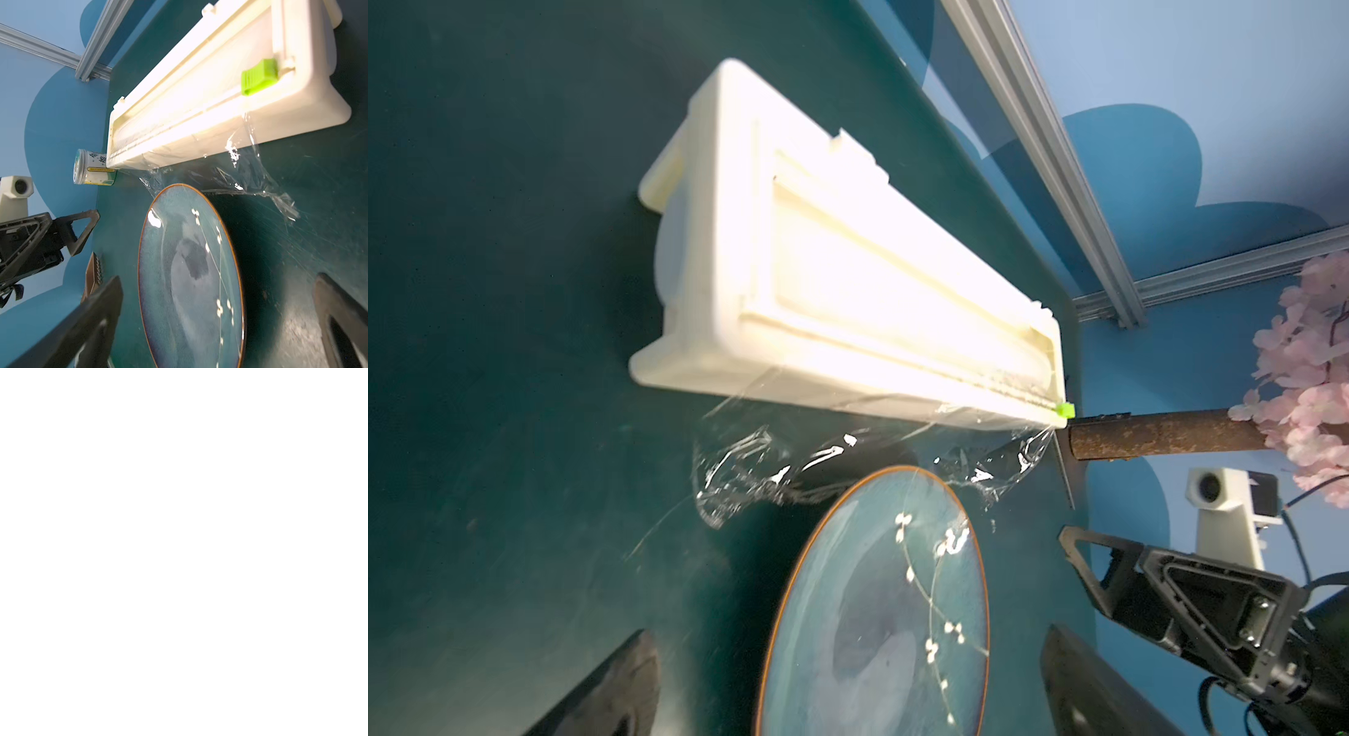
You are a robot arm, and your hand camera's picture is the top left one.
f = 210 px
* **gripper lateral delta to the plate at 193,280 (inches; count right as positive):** -1.0
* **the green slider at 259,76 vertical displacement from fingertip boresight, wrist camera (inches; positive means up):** 3.3
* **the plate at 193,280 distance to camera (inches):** 10.0
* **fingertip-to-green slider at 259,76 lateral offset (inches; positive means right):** 0.9
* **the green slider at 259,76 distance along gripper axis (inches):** 2.3
